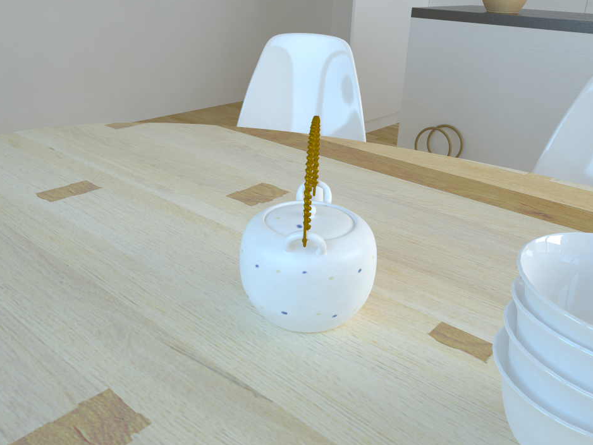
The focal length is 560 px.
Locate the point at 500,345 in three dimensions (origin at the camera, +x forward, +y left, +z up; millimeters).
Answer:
(451, -162, -98)

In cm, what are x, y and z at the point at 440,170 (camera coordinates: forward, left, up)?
(108, -28, 10)

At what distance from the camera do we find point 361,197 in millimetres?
938

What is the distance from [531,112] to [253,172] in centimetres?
153

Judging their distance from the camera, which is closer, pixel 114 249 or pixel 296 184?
pixel 114 249

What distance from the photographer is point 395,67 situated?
404 cm

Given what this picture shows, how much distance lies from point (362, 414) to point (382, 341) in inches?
4.3

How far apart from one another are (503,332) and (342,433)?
155 mm

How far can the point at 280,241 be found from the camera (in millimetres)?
543

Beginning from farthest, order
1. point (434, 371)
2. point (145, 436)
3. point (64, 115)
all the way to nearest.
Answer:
point (64, 115), point (434, 371), point (145, 436)

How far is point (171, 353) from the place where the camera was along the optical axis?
1.80 feet

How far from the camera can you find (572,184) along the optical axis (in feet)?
3.41

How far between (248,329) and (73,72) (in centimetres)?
350

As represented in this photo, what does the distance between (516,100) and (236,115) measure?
8.47ft

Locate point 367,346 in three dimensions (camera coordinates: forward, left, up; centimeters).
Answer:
(57, -7, -12)

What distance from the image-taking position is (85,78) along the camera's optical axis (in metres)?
3.68

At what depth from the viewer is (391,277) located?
698 mm

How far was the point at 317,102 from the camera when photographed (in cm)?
171

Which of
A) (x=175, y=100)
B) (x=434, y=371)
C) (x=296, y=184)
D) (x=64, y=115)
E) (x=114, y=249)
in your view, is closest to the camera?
(x=434, y=371)

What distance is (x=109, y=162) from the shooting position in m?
1.05

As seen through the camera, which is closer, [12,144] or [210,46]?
[12,144]

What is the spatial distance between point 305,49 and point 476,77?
91 cm

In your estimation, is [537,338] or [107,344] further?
[107,344]
